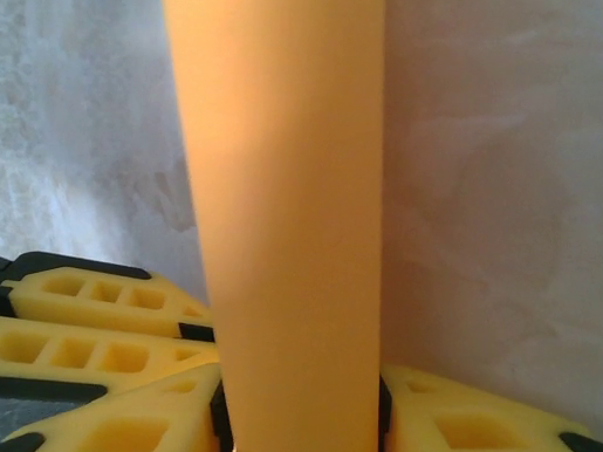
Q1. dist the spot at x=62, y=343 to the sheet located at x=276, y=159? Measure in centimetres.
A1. 8.4

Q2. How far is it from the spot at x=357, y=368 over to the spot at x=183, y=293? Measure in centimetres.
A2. 8.5

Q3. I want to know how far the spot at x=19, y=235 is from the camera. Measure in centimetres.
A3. 36.3

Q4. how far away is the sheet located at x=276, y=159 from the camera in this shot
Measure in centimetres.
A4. 5.8

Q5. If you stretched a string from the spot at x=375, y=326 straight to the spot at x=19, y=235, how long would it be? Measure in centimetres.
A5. 37.6

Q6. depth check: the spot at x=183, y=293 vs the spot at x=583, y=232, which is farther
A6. spot at x=183, y=293

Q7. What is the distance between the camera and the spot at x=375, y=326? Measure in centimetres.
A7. 7.1

